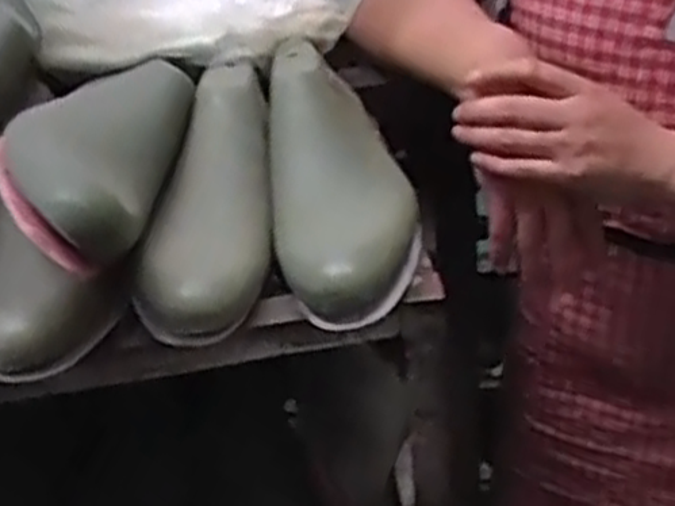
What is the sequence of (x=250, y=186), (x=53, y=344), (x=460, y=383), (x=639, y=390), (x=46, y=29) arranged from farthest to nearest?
(x=460, y=383), (x=639, y=390), (x=46, y=29), (x=250, y=186), (x=53, y=344)

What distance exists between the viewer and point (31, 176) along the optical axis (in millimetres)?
514

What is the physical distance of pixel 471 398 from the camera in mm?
977

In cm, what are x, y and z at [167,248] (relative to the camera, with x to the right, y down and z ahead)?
(-10.1, -0.3, 56.9)

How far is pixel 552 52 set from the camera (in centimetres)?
76.9

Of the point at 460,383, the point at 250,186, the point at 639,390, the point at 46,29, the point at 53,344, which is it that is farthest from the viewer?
the point at 460,383

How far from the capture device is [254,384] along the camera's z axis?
2.424 ft

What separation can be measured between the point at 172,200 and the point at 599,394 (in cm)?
49.4

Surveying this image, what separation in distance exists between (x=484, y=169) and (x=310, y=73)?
14.7cm

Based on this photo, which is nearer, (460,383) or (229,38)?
(229,38)

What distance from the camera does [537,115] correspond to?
2.213 ft

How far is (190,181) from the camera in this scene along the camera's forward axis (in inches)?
23.40

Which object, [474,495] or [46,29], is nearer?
[46,29]

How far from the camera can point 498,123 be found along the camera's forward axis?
0.684 meters

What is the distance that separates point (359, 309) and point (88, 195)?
0.160 metres

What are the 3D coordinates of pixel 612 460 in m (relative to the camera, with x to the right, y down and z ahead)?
(0.268, 0.202, 0.937)

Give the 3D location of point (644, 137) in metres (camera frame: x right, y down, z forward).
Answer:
(0.224, -0.084, 0.699)

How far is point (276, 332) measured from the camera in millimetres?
584

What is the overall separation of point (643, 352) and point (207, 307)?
1.534 ft

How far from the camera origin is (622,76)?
0.752 meters

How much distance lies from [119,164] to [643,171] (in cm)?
38.3

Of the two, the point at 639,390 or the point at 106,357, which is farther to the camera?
the point at 639,390

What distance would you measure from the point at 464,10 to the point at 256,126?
0.208 m
